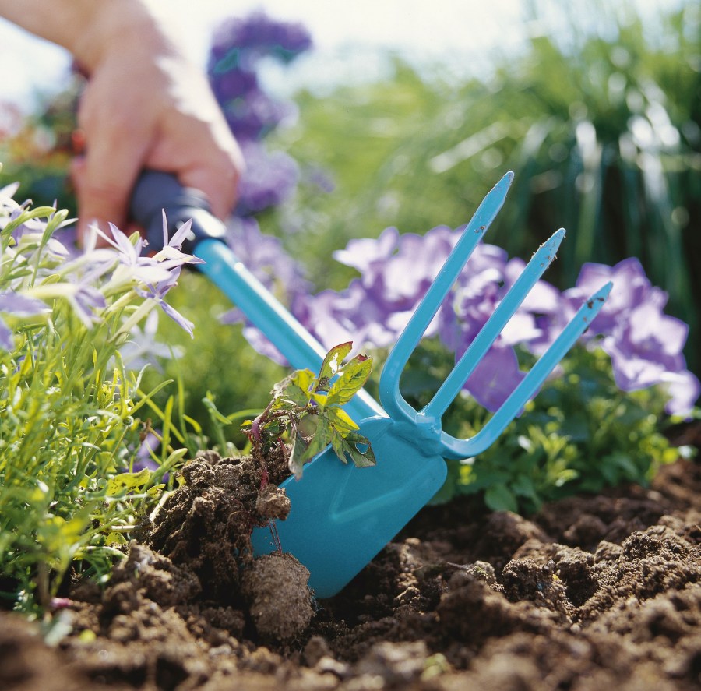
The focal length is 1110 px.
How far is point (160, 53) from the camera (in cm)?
76.0
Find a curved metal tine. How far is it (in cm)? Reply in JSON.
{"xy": [435, 299], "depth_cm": 50.7}
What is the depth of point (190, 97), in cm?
75.4
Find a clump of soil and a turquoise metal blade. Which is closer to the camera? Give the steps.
Clump of soil: at (276, 591), depth: about 47.9 cm
Turquoise metal blade: at (356, 505), depth: about 52.9 cm
Comparison: 47.9 < 52.9
Closer to the camera: clump of soil
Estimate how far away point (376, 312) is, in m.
0.686
